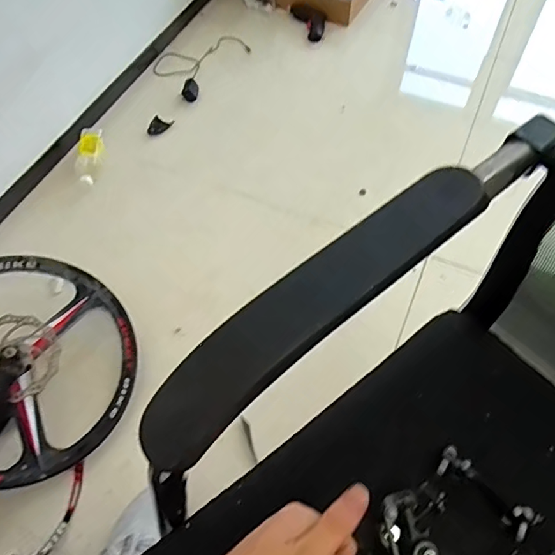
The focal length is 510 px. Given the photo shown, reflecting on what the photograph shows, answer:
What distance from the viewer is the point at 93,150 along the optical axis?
4.140ft

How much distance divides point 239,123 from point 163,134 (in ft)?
0.666

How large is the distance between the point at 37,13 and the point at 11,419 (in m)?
0.808

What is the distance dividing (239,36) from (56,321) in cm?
109.4

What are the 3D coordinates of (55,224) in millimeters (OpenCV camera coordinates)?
(-479, -115, 1106)

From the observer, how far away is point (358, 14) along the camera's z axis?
1661mm

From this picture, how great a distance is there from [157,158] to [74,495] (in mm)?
783

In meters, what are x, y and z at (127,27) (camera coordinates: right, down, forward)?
(-0.399, -0.667, 1.366)

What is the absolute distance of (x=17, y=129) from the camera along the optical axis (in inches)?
44.24

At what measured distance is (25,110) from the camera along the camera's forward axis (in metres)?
1.130

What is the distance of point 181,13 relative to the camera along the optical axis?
5.053 feet

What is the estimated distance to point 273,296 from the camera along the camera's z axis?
11.93 inches

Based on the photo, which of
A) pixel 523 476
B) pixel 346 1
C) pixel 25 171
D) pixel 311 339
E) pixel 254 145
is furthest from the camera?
pixel 346 1

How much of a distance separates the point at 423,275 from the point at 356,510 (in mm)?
813

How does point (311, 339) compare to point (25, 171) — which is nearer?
point (311, 339)

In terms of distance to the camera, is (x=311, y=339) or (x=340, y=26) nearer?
(x=311, y=339)

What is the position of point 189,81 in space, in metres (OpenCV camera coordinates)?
(-0.241, -0.534, 1.398)

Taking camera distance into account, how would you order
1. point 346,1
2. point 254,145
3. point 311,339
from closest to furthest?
point 311,339 < point 254,145 < point 346,1

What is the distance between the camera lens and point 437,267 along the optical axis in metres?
1.094

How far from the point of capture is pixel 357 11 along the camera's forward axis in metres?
1.662

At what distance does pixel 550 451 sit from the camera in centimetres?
45.4

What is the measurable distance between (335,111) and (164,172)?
1.622 ft

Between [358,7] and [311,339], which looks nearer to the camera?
[311,339]
